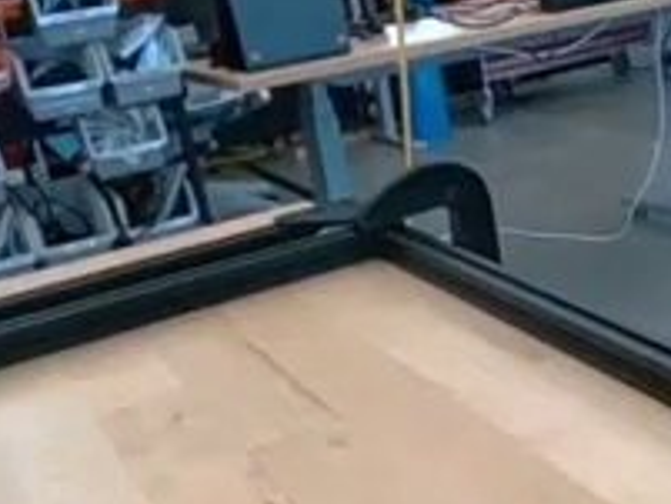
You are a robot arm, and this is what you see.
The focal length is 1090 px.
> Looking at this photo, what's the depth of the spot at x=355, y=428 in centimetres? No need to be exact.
48 cm
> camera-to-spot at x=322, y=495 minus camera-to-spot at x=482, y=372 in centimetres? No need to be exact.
-8 cm
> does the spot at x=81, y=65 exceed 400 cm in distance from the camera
no
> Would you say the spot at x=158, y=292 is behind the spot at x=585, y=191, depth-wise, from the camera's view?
no
